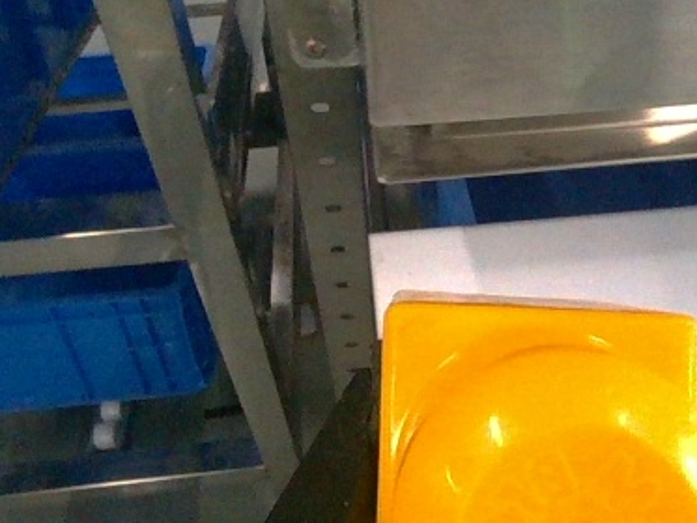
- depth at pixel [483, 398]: 7 centimetres
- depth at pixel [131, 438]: 113 centimetres
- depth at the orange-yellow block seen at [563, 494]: 6 centimetres
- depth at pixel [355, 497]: 7 centimetres
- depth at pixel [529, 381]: 7 centimetres
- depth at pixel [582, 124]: 35 centimetres
